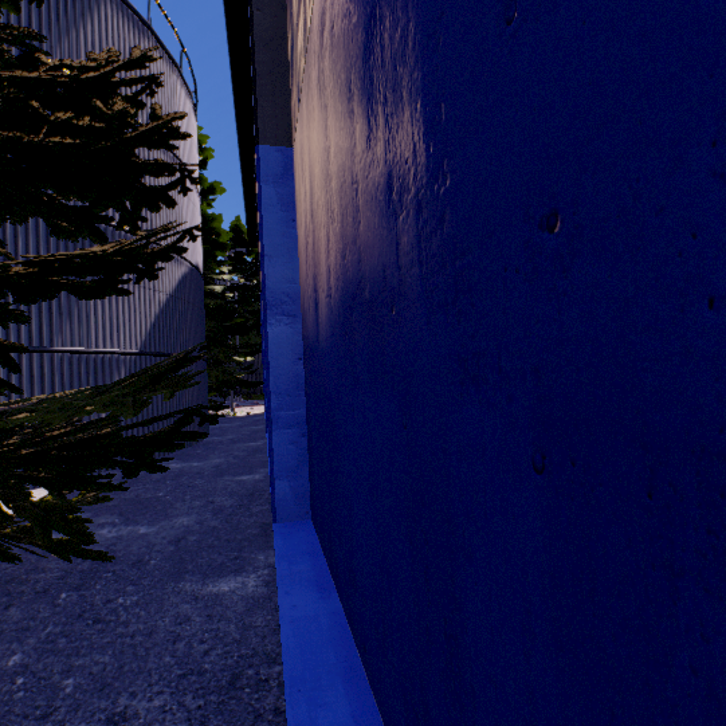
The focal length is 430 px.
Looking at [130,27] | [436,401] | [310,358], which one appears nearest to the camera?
[436,401]

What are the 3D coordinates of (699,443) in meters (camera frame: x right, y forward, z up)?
(0.44, 0.55, -0.11)

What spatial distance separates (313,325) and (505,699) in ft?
12.6

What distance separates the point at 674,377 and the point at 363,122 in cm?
206

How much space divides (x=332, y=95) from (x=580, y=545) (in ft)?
10.3

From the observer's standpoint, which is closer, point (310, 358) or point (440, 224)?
point (440, 224)

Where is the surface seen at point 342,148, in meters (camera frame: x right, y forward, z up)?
(-0.12, 2.69, 1.34)

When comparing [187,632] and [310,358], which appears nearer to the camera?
[187,632]

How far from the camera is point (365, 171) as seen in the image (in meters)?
2.17

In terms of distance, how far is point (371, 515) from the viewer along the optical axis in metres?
2.37

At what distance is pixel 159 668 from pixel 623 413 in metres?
3.56

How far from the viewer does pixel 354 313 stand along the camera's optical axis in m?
2.55

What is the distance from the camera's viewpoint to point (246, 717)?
98.1 inches

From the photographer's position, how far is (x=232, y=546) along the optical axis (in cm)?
508

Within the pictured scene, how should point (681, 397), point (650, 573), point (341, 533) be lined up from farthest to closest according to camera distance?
1. point (341, 533)
2. point (650, 573)
3. point (681, 397)

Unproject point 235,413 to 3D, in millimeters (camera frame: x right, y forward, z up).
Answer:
(-7070, 24196, -2854)

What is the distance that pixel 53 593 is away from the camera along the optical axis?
4.19 metres

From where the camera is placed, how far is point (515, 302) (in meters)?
0.94

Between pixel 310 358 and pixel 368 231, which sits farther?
pixel 310 358

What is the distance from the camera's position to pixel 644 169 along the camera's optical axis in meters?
0.61

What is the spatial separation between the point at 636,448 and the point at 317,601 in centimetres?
362

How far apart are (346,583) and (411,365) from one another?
2.33 m

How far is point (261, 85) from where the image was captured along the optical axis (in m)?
5.84
